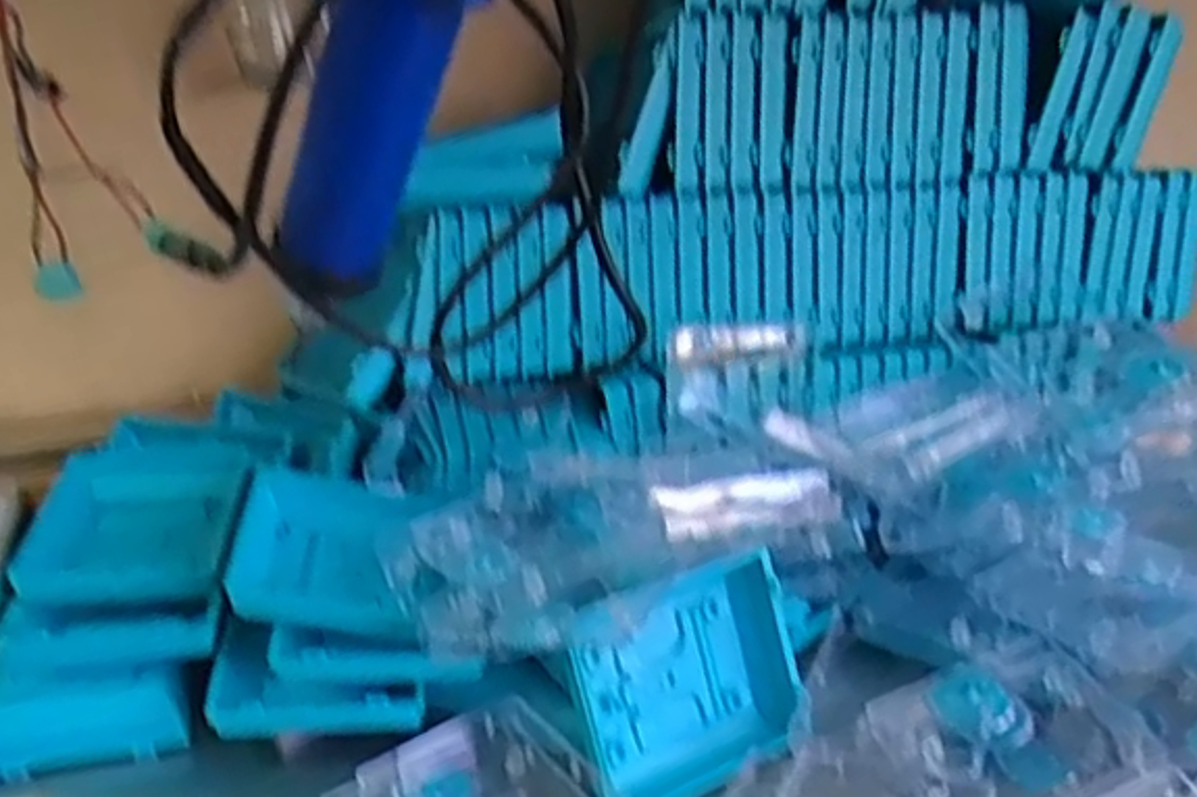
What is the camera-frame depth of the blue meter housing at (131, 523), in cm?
61.1
